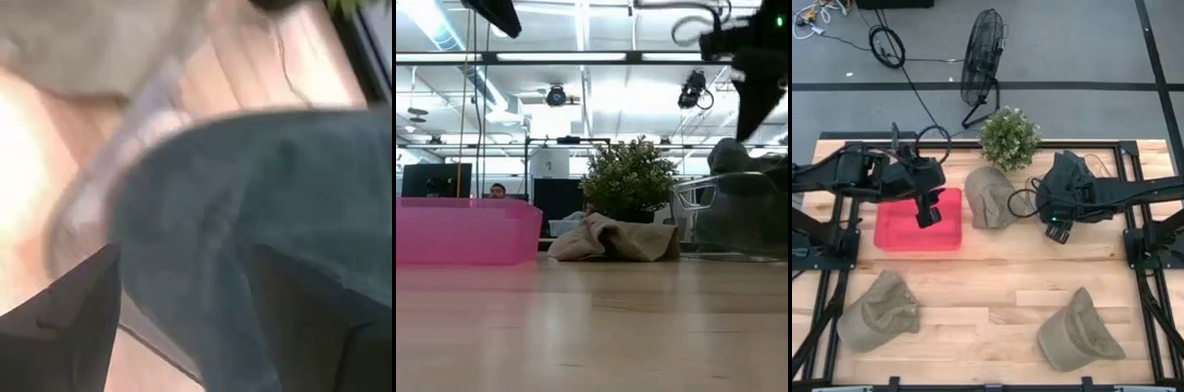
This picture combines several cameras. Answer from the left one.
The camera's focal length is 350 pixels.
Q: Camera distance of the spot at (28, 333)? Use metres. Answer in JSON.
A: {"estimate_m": 0.053}
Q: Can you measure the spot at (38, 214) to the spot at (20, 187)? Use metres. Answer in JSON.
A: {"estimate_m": 0.022}
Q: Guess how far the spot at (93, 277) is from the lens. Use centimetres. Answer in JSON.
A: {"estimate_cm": 7.7}
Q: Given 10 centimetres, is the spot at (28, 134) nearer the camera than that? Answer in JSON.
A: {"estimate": false}
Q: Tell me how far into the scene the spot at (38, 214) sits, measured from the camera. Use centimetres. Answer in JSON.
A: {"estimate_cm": 23.3}
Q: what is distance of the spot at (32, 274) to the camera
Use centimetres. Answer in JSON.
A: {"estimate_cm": 23.0}
